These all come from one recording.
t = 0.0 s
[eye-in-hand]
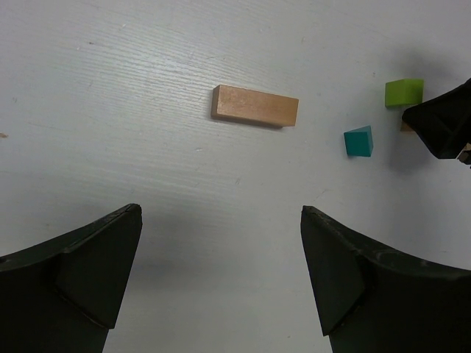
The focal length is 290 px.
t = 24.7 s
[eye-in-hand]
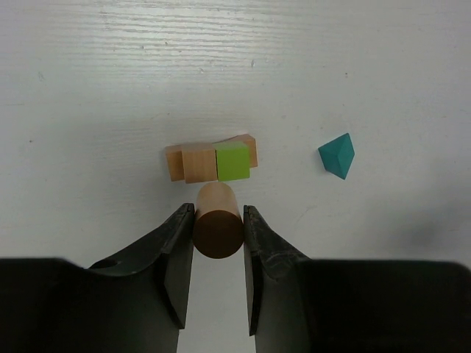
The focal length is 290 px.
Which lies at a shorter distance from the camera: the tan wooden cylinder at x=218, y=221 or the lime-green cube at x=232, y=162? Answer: The tan wooden cylinder sits closer.
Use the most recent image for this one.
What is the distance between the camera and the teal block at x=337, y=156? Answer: 0.260 metres from the camera.
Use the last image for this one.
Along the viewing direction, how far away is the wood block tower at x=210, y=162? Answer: Looks like 0.216 metres.
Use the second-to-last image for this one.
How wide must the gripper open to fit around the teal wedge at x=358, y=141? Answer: Around 0.028 metres across.
